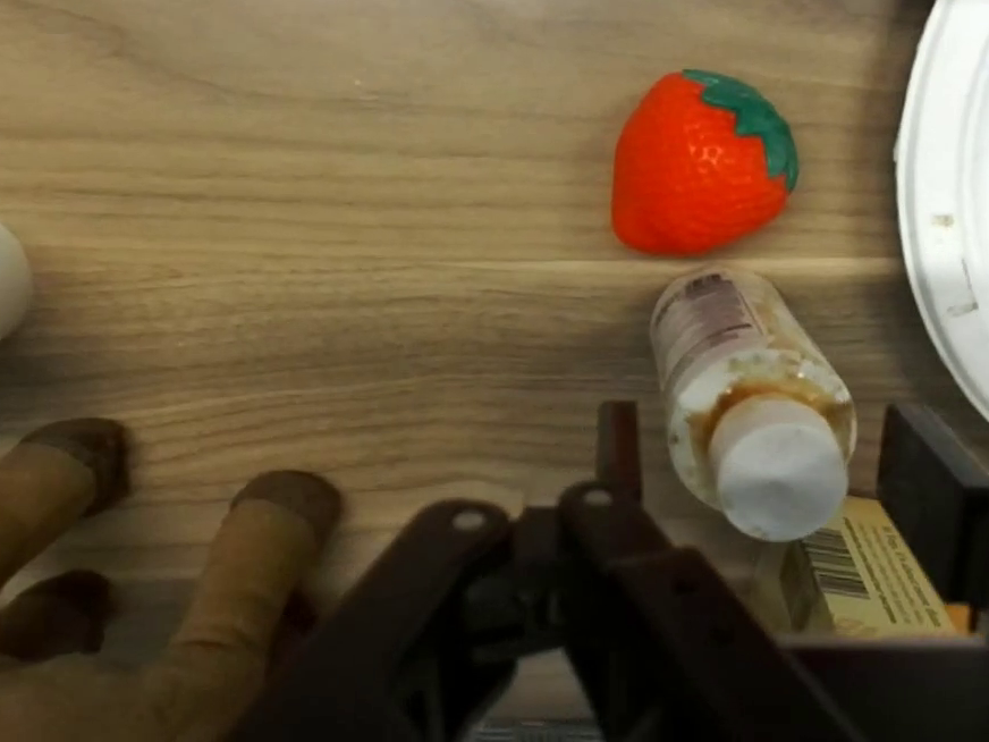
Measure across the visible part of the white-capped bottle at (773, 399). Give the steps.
Actual size ≈ 3.8 cm
Edges: (668, 417), (845, 387)
Size in the image = √((845 − 668)² + (417 − 387)²) = 180 px
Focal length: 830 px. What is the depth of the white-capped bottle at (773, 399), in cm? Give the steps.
Distance = focal length × actual size ÷ size in the image = 830 × 3.8 ÷ 180 = 17.5 cm
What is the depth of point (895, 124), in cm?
23.2
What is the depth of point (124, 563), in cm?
28.2
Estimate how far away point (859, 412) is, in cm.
26.1
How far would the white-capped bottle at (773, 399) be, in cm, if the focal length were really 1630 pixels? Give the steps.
Distance = focal length × actual size ÷ size in the image = 1630 × 3.8 ÷ 180 = 34.4 cm
